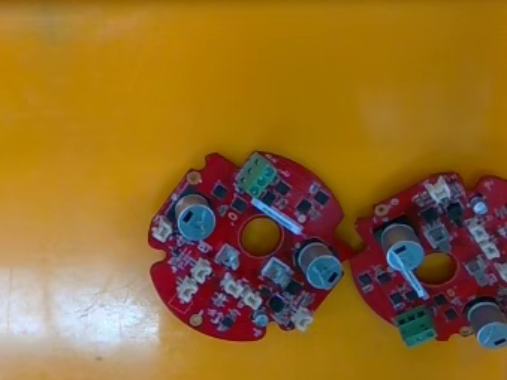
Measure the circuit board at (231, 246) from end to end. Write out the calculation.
Physical size ~ 8.5 cm
Edges: (162, 249), (341, 243)
Size in the image = sqrt((341 - 162)**2 + (249 - 243)**2) = 179 px
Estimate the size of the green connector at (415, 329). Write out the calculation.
Physical size ~ 1.5 cm
Edges: (409, 312), (421, 343)
Size in the image = sqrt((421 - 409)**2 + (343 - 312)**2) = 33 px
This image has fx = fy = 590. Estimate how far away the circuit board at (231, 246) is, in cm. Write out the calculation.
Depth = focal length * physical size / size in the image = 590 * 8.5 / 179 = 28.0 cm
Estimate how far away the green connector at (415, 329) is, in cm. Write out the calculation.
Depth = focal length * physical size / size in the image = 590 * 1.5 / 33 = 26.8 cm
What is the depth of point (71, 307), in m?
0.290
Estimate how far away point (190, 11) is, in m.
0.242
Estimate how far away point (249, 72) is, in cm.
25.1
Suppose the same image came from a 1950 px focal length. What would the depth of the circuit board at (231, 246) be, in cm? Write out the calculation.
Depth = focal length * physical size / size in the image = 1950 * 8.5 / 179 = 92.6 cm
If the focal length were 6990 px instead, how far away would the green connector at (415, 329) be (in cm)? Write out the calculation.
Depth = focal length * physical size / size in the image = 6990 * 1.5 / 33 = 317.7 cm
